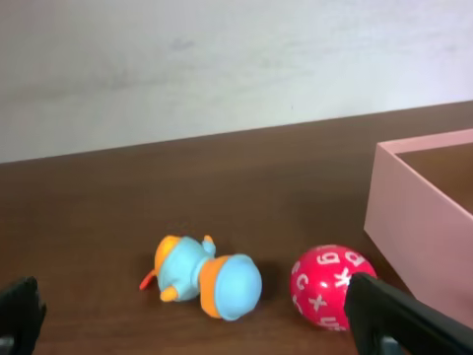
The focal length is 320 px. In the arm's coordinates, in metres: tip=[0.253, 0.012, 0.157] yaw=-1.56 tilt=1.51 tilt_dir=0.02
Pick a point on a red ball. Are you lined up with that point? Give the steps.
Red ball: pixel (324, 269)
Going straight down, the gripper lands: below the image
Offset right in the image ~ 0.079 m
Offset up in the image ~ 0.106 m
Image right, in the arm's axes = (cos(yaw), sin(yaw)) = (cos(-1.56), sin(-1.56)) = (0.011, -1.000)
Image up, in the arm's axes = (-sin(yaw), cos(yaw)) = (1.000, 0.011)
Move = offset right * image right + offset up * image up = 0.079 * (0.011, -1.000) + 0.106 * (1.000, 0.011) = (0.107, -0.078) m
New position = tip + move = (0.253, 0.012) + (0.107, -0.078) = (0.360, -0.066) m
Distance to move = sqrt(0.107**2 + (-0.078)**2) = 0.132 m
Lined up (within 0.02 m)? 0.132 >= 0.02, so no
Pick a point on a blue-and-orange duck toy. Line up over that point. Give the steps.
Blue-and-orange duck toy: pixel (223, 277)
Going straight down, the gripper lands: below the image
Offset right in the image ~ 0.003 m
Offset up in the image ~ 0.115 m
Image right, in the arm's axes = (cos(yaw), sin(yaw)) = (cos(-1.56), sin(-1.56)) = (0.011, -1.000)
Image up, in the arm's axes = (-sin(yaw), cos(yaw)) = (1.000, 0.011)
Move = offset right * image right + offset up * image up = 0.003 * (0.011, -1.000) + 0.115 * (1.000, 0.011) = (0.115, -0.002) m
New position = tip + move = (0.253, 0.012) + (0.115, -0.002) = (0.368, 0.010) m
Distance to move = sqrt(0.115**2 + (-0.002)**2) = 0.115 m
Lined up already (within 0.02 m)? 0.115 >= 0.02, so no
